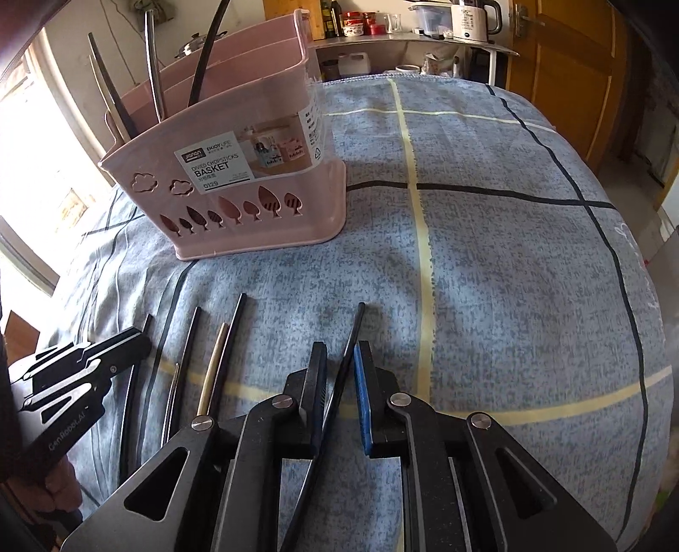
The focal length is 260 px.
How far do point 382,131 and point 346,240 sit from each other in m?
0.149

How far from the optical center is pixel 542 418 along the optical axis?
8.7cm

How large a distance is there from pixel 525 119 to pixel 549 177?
5.89 inches

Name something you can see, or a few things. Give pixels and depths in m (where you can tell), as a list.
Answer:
- wooden door (564, 71)
- cloth (487, 254): 0.138 m
- pink divided chopstick basket (238, 187): 0.136 m
- kettle (471, 18)

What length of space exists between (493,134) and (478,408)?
26.3cm

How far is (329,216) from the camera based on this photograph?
0.164 metres

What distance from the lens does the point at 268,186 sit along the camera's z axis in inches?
5.39

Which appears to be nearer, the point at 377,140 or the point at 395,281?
the point at 395,281

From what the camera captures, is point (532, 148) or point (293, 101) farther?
point (532, 148)

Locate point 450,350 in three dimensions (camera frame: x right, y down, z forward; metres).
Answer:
(0.055, 0.032, 0.116)

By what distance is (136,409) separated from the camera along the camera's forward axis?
12.8cm

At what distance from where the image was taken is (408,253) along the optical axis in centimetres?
15.0

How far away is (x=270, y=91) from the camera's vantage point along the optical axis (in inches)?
3.40

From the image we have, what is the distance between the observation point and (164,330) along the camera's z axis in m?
0.156

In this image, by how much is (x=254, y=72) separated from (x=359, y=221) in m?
0.118

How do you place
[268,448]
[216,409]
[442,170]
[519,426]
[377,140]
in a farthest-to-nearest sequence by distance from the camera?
[377,140] → [442,170] → [216,409] → [519,426] → [268,448]

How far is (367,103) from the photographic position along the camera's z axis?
27.8 cm

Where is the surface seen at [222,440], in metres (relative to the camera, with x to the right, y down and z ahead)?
(-0.035, 0.047, 0.063)
